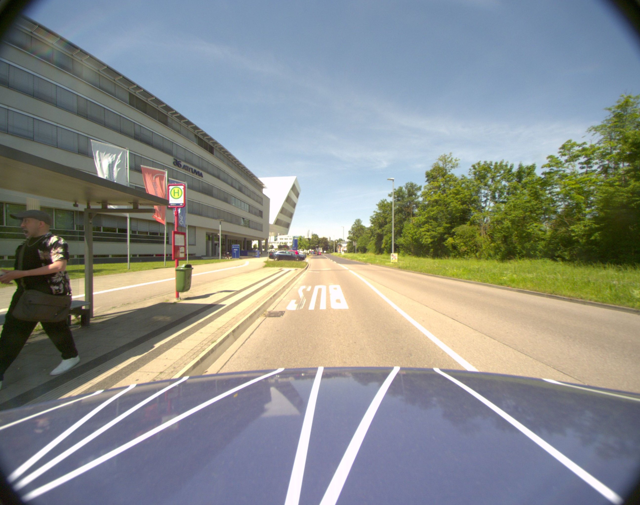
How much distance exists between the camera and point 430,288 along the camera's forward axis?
10167 mm

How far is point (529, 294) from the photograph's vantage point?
326 inches

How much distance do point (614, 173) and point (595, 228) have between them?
6343 mm

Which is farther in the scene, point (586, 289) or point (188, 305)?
point (586, 289)

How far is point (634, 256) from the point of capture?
48.4 feet

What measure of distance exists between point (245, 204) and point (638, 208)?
47.3 meters

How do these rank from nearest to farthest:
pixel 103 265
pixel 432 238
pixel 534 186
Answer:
pixel 103 265
pixel 534 186
pixel 432 238

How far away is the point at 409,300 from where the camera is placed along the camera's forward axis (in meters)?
7.45

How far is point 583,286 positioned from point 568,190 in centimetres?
1348

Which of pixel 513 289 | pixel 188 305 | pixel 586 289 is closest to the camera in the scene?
pixel 188 305

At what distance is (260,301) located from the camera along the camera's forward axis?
679 cm

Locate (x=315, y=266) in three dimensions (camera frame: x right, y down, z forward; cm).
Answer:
(-57, 114, 2240)

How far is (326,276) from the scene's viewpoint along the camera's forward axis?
47.8 feet

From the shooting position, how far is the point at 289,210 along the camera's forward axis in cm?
7739

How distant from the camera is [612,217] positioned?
14.0 meters

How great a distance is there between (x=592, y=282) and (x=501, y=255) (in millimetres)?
18019

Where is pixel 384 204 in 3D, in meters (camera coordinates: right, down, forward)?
(18.49, -15.01, 66.19)

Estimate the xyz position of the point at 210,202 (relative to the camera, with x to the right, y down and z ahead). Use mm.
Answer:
(-16608, -7870, 33526)

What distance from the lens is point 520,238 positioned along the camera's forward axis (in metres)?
21.3

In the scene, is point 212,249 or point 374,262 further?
point 212,249

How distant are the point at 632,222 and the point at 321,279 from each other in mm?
18035

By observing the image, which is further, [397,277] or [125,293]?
[397,277]

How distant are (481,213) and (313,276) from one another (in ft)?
88.4
